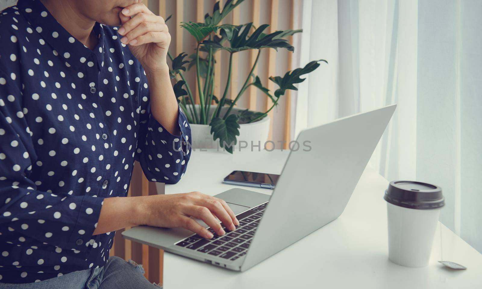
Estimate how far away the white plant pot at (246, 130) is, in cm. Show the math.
Edges: (189, 124), (269, 130)
Actual size across the line of sight ≈ 29.5 cm
Size in the image = √((269 - 189)² + (130 - 124)²) = 80 px
Focal length ≈ 390 px
Depth = focal length × actual size / size in the image = 390 × 29.5 / 80 = 143.8 cm
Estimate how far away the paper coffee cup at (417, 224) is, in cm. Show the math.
Edges: (414, 181), (414, 267)
Actual size across the line of sight ≈ 12.3 cm
Size in the image = 267 - 181 = 86 px
Depth = focal length × actual size / size in the image = 390 × 12.3 / 86 = 55.8 cm
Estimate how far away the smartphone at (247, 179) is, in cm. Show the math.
Edges: (225, 176), (277, 182)
Actual size across the line of sight ≈ 12.9 cm
Size in the image = √((277 - 225)² + (182 - 176)²) = 52 px
Depth = focal length × actual size / size in the image = 390 × 12.9 / 52 = 96.8 cm
